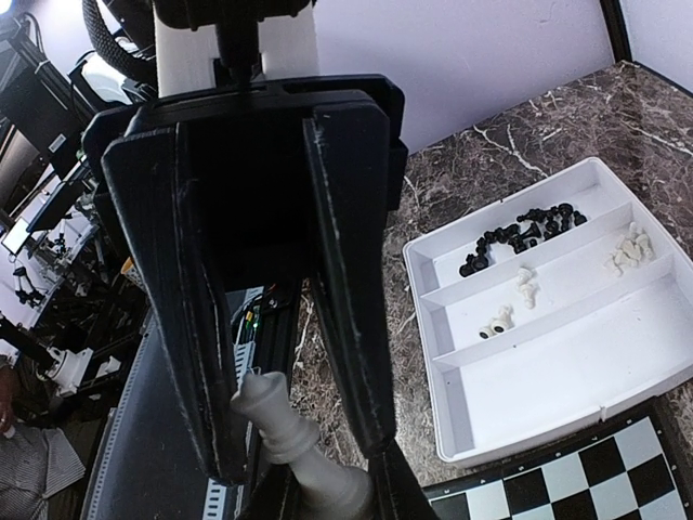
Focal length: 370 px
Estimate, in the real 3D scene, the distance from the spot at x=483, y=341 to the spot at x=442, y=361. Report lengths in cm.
~4.4 cm

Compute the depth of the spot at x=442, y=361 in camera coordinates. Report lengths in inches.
~13.3 in

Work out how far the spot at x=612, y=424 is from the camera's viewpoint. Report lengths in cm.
~21.5 cm

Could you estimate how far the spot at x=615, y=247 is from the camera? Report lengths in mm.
~311 mm

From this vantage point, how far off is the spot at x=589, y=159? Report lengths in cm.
~35.8 cm

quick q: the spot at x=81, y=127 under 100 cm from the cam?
yes

